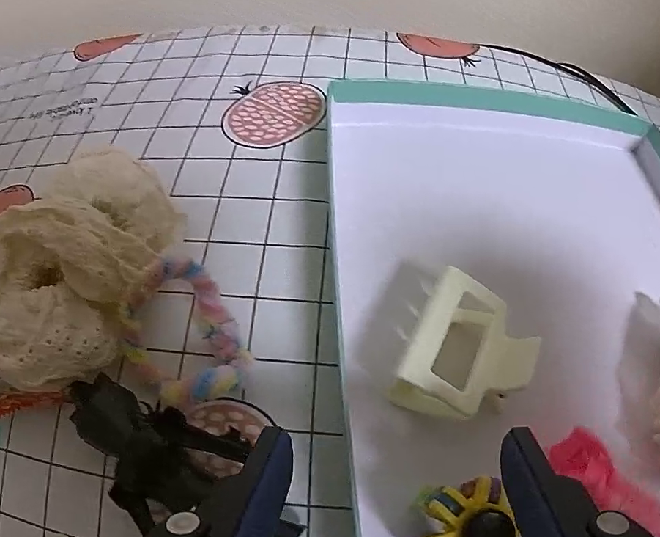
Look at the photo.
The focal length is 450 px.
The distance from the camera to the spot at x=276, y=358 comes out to 0.19 m.
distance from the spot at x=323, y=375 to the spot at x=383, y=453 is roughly 0.04 m
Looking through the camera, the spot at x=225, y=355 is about 0.17 m away.
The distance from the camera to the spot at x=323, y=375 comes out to 0.18 m.
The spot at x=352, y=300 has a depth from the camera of 0.20 m.
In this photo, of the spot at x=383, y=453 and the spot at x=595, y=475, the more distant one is the spot at x=383, y=453.
